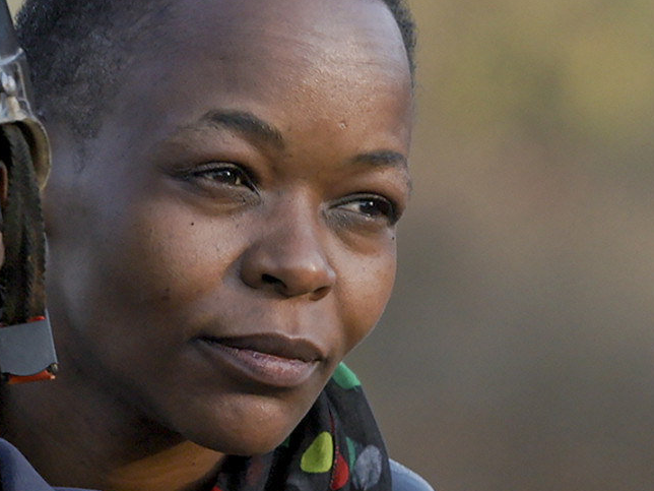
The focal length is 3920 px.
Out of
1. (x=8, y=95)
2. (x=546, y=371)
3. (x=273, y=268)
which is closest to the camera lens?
(x=8, y=95)

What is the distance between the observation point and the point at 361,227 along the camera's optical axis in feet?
21.9

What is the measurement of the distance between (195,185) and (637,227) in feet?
83.8

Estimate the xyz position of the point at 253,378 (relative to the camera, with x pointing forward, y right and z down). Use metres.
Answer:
(6.49, -0.12, 0.22)

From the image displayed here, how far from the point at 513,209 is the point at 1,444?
1059 inches

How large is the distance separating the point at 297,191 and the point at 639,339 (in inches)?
960

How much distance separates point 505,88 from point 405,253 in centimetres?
215

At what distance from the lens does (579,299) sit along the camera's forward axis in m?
31.4

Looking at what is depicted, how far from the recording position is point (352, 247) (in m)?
6.60

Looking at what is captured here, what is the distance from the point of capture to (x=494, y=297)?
31.6 m

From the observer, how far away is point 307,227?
6.44 metres

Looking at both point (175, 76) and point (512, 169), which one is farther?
point (512, 169)

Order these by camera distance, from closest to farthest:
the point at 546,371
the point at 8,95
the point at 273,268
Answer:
the point at 8,95
the point at 273,268
the point at 546,371

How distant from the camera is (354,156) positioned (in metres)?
6.51

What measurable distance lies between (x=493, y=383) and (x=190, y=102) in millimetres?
24588

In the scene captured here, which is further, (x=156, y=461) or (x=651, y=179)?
(x=651, y=179)

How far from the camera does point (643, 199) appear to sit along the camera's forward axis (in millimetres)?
31978

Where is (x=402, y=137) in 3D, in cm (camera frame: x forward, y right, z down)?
(675, 13, -18)

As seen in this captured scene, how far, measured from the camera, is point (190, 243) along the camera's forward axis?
6397 mm

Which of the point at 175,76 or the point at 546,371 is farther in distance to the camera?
the point at 546,371

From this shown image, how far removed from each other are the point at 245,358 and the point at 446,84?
86.0ft

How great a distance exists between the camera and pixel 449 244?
31782 millimetres

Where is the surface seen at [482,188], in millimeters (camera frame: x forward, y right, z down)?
(32306, 1277, -466)
